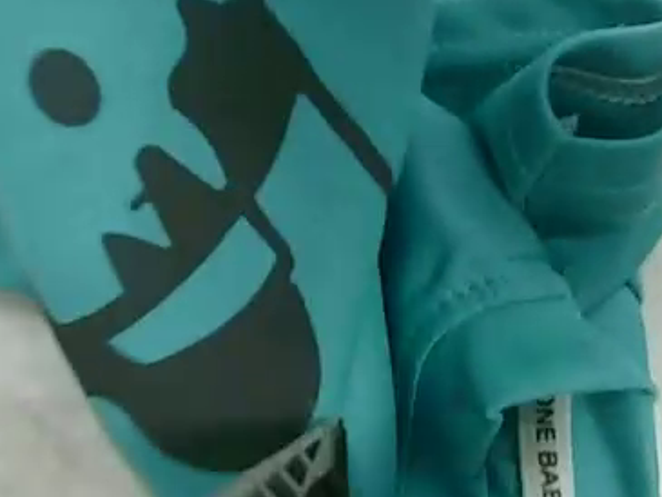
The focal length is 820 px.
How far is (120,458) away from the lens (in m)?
0.205

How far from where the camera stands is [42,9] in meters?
0.165

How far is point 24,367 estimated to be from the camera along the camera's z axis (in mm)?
202

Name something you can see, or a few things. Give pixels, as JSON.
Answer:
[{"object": "collar", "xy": [592, 80]}]

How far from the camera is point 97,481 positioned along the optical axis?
0.679 ft

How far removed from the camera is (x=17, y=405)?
20.5 cm

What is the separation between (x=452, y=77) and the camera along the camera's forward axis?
0.159 meters
